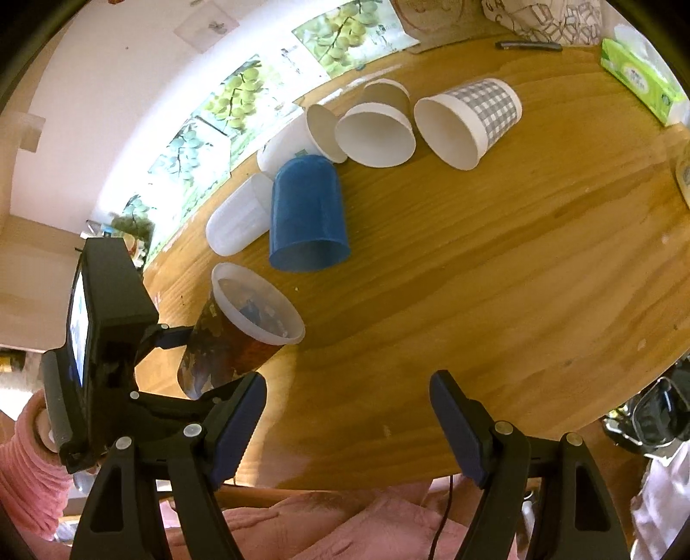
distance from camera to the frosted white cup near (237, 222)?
254 mm
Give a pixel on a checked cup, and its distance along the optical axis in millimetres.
(470, 121), 142 mm
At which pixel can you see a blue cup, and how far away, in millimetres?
(308, 216), 198 mm
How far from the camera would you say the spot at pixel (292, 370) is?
250 mm
